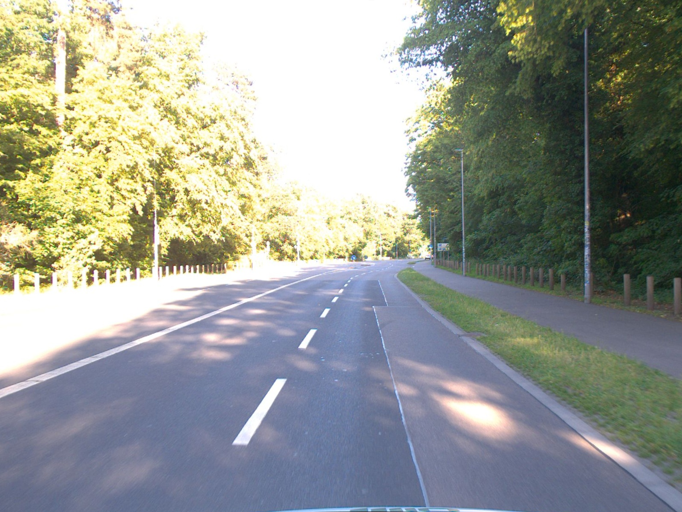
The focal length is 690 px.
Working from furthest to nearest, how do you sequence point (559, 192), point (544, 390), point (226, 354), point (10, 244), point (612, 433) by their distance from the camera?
point (10, 244), point (559, 192), point (226, 354), point (544, 390), point (612, 433)

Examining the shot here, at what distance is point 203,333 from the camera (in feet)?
46.4

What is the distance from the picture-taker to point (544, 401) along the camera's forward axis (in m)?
7.51

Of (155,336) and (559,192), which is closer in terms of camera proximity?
(155,336)

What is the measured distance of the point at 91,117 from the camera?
120ft

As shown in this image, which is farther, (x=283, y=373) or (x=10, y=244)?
(x=10, y=244)

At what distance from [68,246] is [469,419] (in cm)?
3364

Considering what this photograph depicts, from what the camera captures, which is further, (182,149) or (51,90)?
(182,149)

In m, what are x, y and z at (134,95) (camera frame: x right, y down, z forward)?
(-11.72, -8.70, 39.58)

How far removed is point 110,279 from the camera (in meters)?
39.9

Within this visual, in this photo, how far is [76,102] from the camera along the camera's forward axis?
3789 centimetres

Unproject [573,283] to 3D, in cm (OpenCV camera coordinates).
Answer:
(1010, 114, 2952)

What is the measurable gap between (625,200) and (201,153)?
3121 cm

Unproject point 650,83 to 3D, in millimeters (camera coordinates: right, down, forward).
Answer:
(6796, -3603, 14848)

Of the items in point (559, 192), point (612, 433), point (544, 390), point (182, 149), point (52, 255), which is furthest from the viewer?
point (182, 149)

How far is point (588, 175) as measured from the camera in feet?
69.2

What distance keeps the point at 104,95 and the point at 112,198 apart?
18.8 feet

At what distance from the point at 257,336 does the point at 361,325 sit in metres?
3.05

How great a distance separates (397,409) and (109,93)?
117ft

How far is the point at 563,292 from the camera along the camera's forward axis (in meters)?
25.8

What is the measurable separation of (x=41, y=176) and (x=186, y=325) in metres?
24.2

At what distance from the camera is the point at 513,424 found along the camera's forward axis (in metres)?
6.46

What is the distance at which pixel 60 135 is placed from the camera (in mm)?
37742
